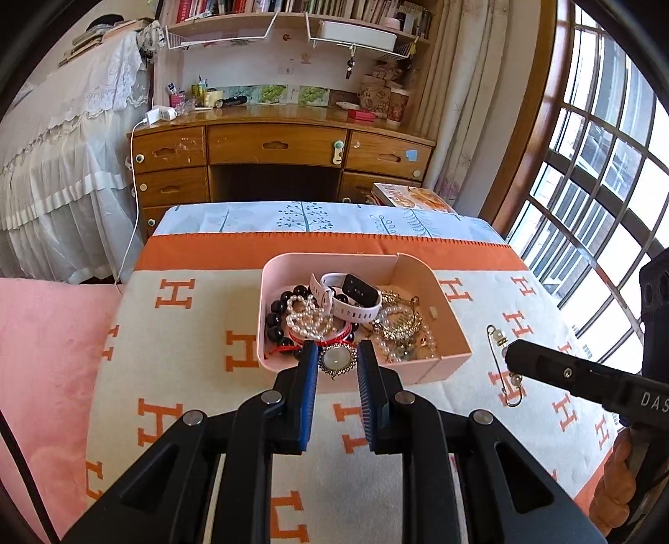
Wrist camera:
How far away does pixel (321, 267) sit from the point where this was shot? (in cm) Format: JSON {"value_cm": 26.9}
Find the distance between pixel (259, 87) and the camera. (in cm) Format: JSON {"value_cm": 98.7}
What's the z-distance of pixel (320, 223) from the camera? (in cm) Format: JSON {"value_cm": 38.6}
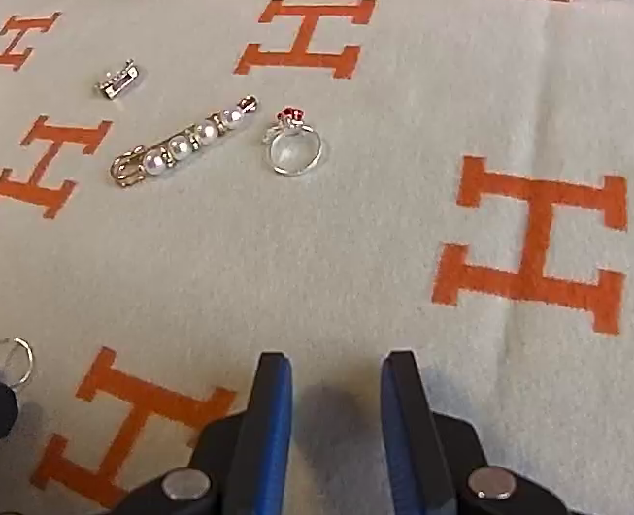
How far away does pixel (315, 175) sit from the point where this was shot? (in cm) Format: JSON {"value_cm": 16.9}
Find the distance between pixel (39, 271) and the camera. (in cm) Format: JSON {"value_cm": 17.9}
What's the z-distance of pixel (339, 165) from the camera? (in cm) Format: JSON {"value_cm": 16.7}
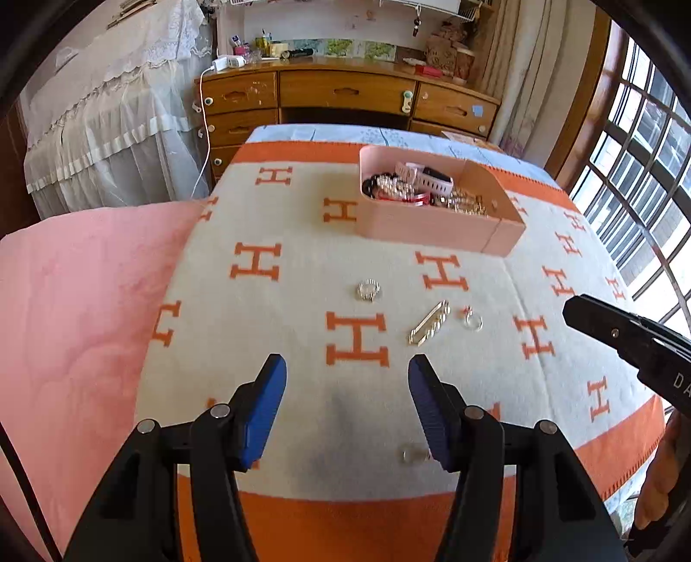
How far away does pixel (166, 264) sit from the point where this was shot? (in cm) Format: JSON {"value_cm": 38.1}
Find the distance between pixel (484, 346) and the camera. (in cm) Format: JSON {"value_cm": 19.8}
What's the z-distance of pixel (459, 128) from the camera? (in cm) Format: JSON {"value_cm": 82.4}
